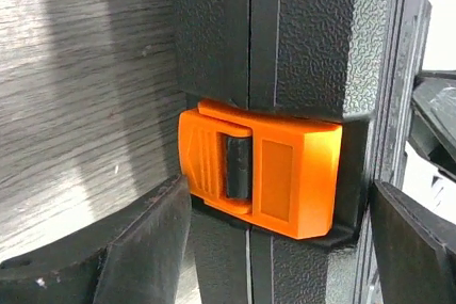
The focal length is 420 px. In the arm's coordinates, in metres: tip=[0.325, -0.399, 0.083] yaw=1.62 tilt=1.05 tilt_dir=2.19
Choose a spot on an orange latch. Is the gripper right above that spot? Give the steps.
Orange latch: at (261, 169)
Going straight down, the gripper lands at: (279, 185)
Gap right in the image: about -0.016 m
Gap up in the image: about 0.014 m
Image right, in the arm's axes = (cos(yaw), sin(yaw)) = (cos(1.62), sin(1.62)) = (-0.049, 0.999)
Image up, in the arm's axes = (-sin(yaw), cos(yaw)) = (-0.999, -0.049)
Move = gap right * image right + gap up * image up = -0.016 * (-0.049, 0.999) + 0.014 * (-0.999, -0.049) = (-0.013, -0.017) m
New position = tip + move = (0.325, -0.399) + (-0.013, -0.017) = (0.312, -0.416) m
Length of the move = sqrt((-0.013)^2 + (-0.017)^2) = 0.021 m
Lined up (within 0.02 m)? 0.021 >= 0.02, so no
